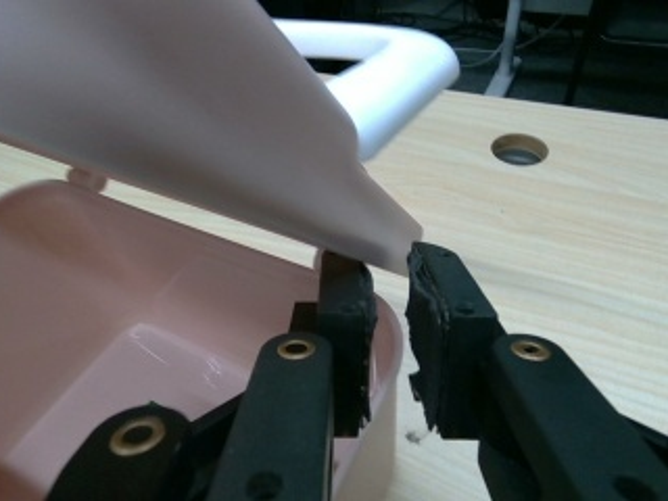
1. How far apart are point (x=410, y=261) and point (x=666, y=94) in real space, point to point? No need to be exact.
1.79 m.
2. Depth to point (x=481, y=53), please. No need to be exact.
1.76 m.
3. Between point (x=451, y=412) and point (x=316, y=372), what's the distance? No need to be exact.
0.03 m.
4. In this image, which is closer: point (x=316, y=372) or point (x=410, y=261)?
Point (x=316, y=372).
